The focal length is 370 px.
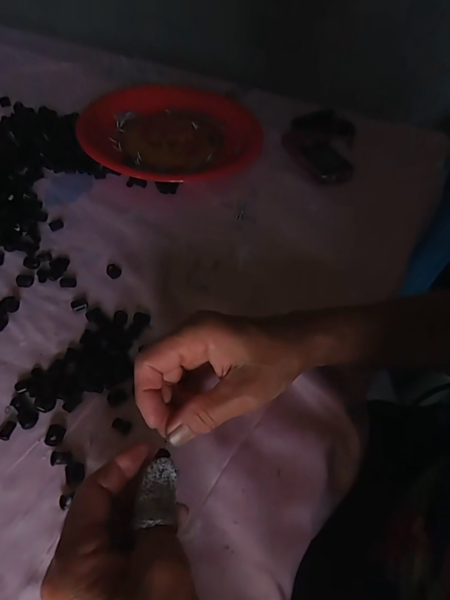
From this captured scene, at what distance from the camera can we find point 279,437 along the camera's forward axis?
0.28 meters

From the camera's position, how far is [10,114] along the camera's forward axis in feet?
1.91

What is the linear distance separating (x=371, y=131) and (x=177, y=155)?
330mm

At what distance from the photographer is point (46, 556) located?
24.3 centimetres

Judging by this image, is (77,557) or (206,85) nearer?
(77,557)

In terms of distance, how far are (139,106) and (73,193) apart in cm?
20.6

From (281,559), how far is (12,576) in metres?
0.17

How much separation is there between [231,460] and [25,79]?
0.73m

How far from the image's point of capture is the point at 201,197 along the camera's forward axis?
18.37 inches

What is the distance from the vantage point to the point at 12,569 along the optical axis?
0.780 ft

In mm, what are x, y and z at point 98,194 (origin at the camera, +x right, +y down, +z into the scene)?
(-165, -138, 479)

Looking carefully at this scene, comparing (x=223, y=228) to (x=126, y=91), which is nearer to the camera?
(x=223, y=228)

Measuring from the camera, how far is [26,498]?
0.26 m

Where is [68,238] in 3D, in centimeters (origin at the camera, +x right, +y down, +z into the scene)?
(-18.2, -7.2, 42.7)

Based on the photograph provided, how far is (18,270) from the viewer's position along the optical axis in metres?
0.39

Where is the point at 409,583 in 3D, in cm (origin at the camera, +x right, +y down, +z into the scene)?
(10.7, 16.5, 21.3)

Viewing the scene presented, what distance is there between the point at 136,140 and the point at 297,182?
237 mm

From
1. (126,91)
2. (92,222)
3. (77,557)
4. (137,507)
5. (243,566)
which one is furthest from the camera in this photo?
(126,91)

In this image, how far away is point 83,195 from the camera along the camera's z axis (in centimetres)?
47.5

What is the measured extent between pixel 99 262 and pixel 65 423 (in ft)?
0.60

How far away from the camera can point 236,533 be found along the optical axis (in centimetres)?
24.9

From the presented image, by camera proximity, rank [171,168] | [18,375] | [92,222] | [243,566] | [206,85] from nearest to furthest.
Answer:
1. [243,566]
2. [18,375]
3. [92,222]
4. [171,168]
5. [206,85]

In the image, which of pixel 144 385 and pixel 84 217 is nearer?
pixel 144 385
